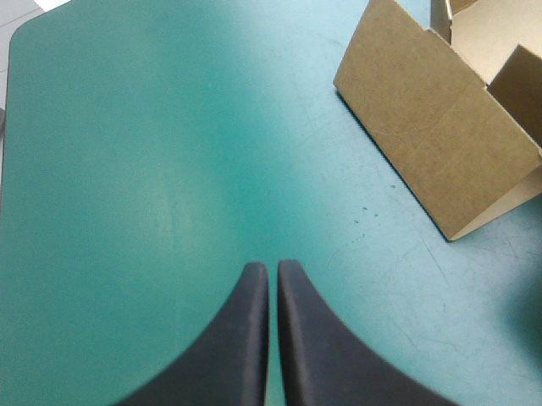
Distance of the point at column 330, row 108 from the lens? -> The point at column 330, row 108 sits about 15.7 inches away.
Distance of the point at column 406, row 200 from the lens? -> The point at column 406, row 200 sits about 13.5 inches away.
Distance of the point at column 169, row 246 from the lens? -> The point at column 169, row 246 sits about 14.9 inches away.
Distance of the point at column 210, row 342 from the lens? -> The point at column 210, row 342 sits about 3.0 inches away.
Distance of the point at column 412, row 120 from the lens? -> The point at column 412, row 120 sits about 12.4 inches away.
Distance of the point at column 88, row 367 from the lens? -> The point at column 88, row 367 sits about 13.8 inches away.
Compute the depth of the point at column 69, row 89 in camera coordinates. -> Around 20.0 inches.
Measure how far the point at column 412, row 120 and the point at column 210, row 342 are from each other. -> I'd say 10.9 inches.
